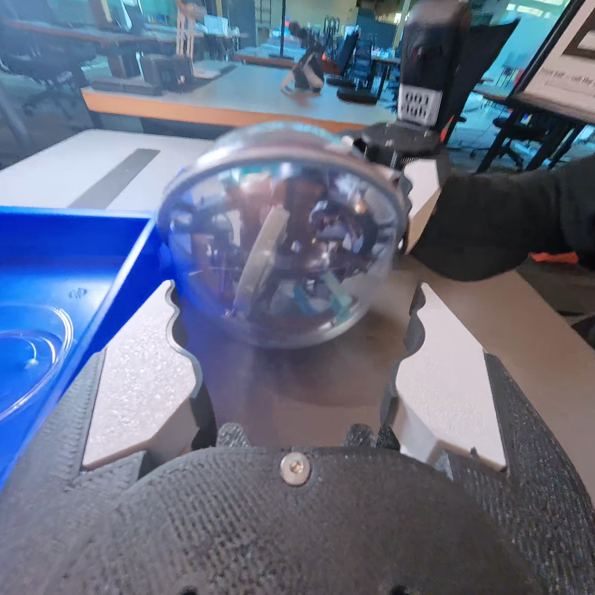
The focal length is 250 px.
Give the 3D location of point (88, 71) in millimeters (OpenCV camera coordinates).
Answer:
(-2690, -2914, 3213)

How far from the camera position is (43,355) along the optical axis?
188mm

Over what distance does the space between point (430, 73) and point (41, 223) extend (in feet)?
1.241

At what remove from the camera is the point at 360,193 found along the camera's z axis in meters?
0.117

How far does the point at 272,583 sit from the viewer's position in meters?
0.037

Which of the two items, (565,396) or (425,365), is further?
(565,396)

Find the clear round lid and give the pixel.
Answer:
[28, 360]

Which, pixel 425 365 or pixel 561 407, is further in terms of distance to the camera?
pixel 561 407

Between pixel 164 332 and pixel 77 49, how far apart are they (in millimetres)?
4231

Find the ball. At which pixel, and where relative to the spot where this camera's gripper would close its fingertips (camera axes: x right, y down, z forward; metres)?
(280, 235), offset (-0.008, -0.015, -0.036)

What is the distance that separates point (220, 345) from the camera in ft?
0.711

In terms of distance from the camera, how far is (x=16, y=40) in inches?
97.10

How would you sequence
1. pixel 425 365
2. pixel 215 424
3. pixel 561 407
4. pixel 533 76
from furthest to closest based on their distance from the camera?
pixel 533 76, pixel 561 407, pixel 215 424, pixel 425 365

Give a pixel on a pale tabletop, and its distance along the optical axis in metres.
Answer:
(96, 167), 0.434 metres

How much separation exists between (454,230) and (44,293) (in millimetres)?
468

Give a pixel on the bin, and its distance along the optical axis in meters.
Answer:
(80, 257), 0.270 meters

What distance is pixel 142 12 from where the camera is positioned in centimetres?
386.5

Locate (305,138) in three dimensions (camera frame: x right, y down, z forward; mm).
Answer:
(3, -71, 112)

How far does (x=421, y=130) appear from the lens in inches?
9.54

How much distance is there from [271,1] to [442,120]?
672.3cm

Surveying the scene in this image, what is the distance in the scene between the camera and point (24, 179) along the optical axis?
38.0cm
